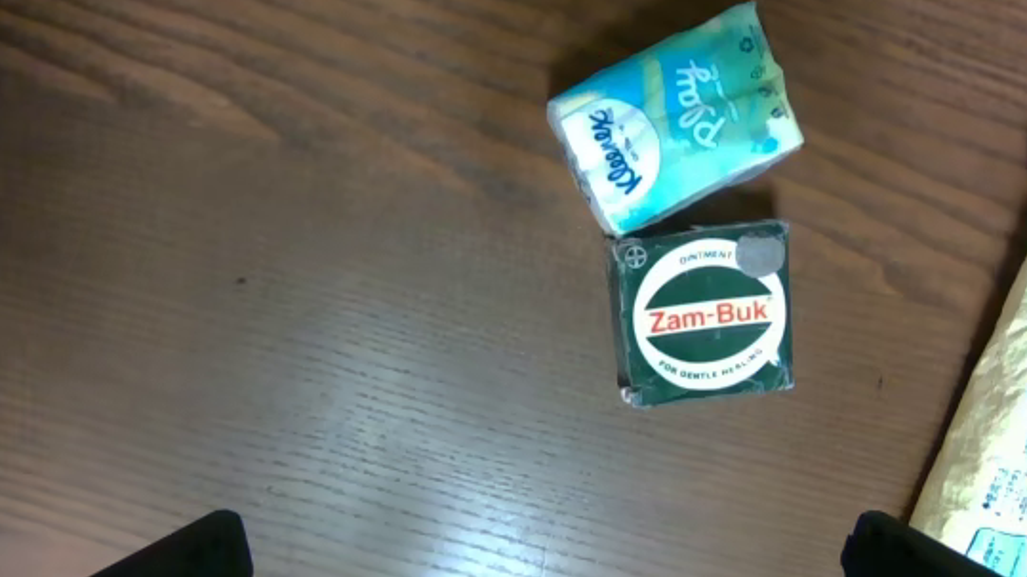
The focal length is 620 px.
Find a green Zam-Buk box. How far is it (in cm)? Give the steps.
Location: (700, 294)
Endpoints: (617, 324), (789, 304)
Apparent size = √((789 − 617)² + (324 − 304)²) = 173 px
Real size ≈ 6.3 cm
Distance from the camera = focal length × real size / apparent size = 620 × 6.3 / 173 = 22.6 cm
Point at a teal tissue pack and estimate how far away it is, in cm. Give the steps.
Location: (675, 122)
Endpoints: (574, 171), (781, 74)
Apparent size = √((781 − 574)² + (171 − 74)²) = 229 px
Real size ≈ 7.6 cm
Distance from the camera = focal length × real size / apparent size = 620 × 7.6 / 229 = 20.6 cm
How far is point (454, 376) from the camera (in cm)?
25.0
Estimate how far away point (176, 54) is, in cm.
22.2
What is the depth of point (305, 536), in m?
0.261
